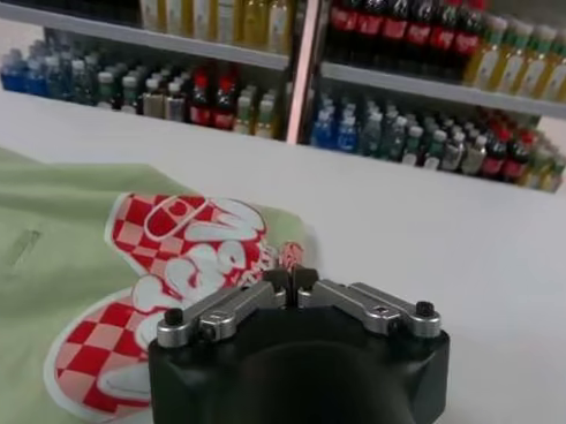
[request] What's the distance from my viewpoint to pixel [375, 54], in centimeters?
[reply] 113.4 cm.
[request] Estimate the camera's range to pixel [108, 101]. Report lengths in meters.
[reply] 1.230 m.
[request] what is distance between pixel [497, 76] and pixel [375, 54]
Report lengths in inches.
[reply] 14.9 in.
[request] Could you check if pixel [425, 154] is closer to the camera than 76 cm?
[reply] Nope.
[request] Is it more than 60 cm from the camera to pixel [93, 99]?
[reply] Yep.
